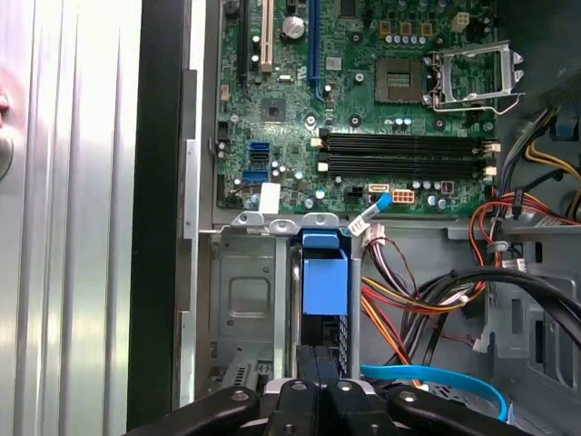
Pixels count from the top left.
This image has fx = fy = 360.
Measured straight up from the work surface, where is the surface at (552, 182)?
About 0 centimetres
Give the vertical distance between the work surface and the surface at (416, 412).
About 23 centimetres
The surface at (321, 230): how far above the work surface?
About 16 centimetres
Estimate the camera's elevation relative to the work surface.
About 33 centimetres
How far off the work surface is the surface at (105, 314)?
About 0 centimetres
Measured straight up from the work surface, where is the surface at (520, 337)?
About 5 centimetres
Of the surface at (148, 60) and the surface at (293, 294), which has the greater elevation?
The surface at (148, 60)
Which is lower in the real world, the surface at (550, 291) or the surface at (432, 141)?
The surface at (432, 141)
